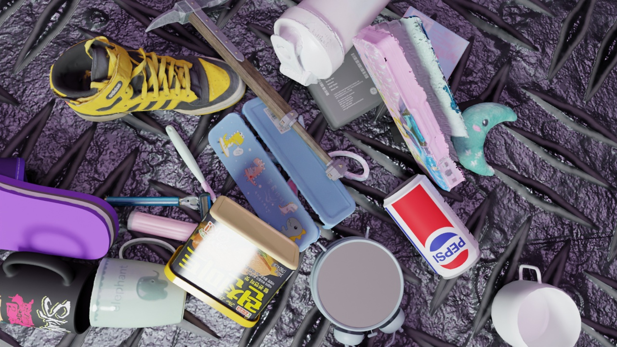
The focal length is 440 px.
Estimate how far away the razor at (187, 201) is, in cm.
59.5
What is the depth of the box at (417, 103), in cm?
55.2
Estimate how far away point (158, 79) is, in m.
0.521
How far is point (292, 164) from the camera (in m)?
0.571
